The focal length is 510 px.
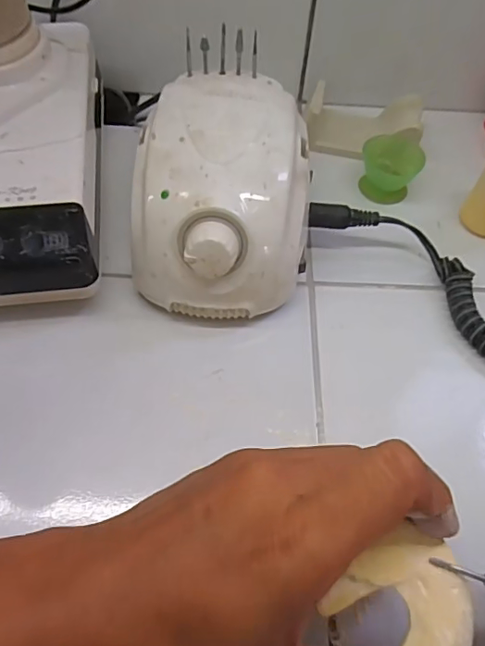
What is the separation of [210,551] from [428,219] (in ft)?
0.936

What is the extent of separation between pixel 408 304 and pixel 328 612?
7.74 inches

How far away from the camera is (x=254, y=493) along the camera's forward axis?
7.02 inches

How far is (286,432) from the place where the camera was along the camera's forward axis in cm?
27.9

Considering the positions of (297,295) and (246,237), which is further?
(297,295)

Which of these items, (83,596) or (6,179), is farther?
(6,179)

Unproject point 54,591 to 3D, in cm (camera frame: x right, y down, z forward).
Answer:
(-6.7, 9.6, 18.4)

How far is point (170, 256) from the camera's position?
0.282 meters

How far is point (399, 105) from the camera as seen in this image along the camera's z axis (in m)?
0.405

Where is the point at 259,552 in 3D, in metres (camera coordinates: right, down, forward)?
(0.006, 0.075, 0.167)

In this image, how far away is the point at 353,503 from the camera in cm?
16.6

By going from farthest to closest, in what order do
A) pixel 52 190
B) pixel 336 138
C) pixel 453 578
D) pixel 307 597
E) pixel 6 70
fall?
pixel 336 138 > pixel 6 70 > pixel 52 190 > pixel 453 578 > pixel 307 597

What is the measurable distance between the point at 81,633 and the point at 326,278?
24.0cm

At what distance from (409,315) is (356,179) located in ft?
0.401

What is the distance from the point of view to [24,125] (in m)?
0.312

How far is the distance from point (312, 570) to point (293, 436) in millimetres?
117

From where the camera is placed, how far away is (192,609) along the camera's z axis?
0.558ft

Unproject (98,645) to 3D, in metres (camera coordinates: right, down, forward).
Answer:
(-0.049, 0.110, 0.175)

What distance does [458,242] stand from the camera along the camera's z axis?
36.3 centimetres

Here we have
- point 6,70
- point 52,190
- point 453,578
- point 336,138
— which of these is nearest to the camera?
point 453,578

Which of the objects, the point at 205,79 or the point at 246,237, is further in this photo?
the point at 205,79

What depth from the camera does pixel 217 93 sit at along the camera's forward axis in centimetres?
30.6

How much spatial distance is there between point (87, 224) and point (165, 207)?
0.045 metres
